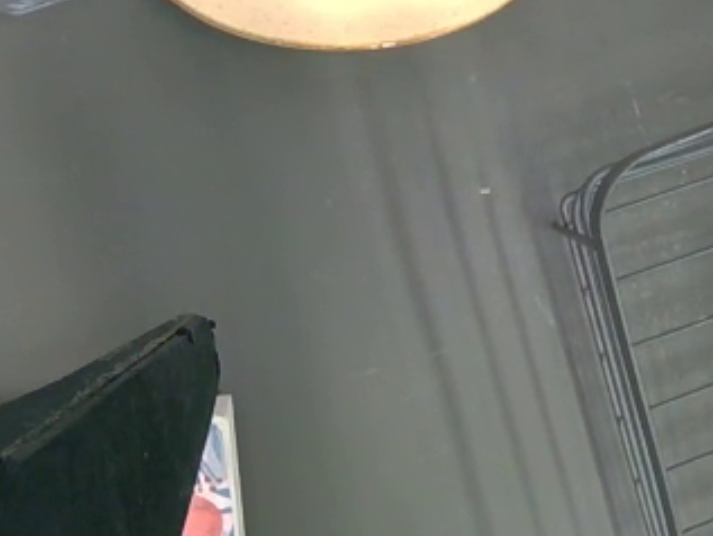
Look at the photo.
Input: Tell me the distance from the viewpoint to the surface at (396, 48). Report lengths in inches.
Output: 14.7
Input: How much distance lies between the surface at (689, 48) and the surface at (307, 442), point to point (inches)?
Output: 9.7
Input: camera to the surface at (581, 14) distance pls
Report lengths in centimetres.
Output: 37.5
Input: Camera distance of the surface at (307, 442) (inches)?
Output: 15.5
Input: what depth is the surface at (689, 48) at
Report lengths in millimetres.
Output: 380
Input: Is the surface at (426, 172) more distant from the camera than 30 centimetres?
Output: Yes.
